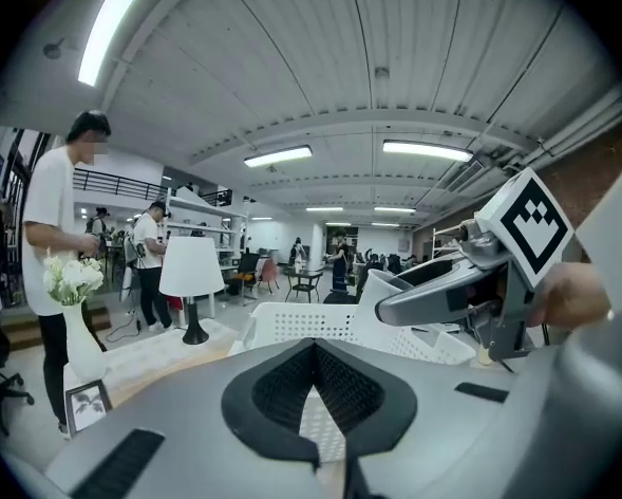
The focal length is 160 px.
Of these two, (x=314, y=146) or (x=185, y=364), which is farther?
(x=314, y=146)

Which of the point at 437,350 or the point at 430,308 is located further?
the point at 437,350

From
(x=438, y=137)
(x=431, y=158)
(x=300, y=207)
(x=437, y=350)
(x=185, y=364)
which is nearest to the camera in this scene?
(x=437, y=350)

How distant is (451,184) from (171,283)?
160.26 inches

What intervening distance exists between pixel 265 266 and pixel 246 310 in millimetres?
1184

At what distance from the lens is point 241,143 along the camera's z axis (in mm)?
2200

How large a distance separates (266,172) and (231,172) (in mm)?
829

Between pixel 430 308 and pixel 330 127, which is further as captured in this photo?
pixel 330 127

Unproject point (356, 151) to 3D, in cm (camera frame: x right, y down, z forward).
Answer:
(77.5, -169.4, 249.3)

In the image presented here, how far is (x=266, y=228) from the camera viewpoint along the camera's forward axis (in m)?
4.974

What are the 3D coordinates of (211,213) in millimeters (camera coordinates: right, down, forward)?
(-2181, -828, 3177)

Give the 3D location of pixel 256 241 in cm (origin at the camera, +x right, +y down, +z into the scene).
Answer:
(-178.2, -26.8, 504.6)

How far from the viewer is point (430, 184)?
2977mm

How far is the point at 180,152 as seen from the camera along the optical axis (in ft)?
7.777

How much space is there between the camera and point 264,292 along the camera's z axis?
142.56 inches

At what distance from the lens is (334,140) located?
224.1cm

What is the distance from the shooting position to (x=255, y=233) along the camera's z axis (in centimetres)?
501.0

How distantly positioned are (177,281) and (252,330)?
0.304 metres

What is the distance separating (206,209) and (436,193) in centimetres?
533.6

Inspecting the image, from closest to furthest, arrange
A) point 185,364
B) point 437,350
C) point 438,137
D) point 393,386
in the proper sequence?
point 393,386
point 437,350
point 185,364
point 438,137

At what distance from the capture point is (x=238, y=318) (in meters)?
2.139

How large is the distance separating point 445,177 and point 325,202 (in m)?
3.245

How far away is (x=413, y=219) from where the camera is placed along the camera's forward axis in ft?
15.152
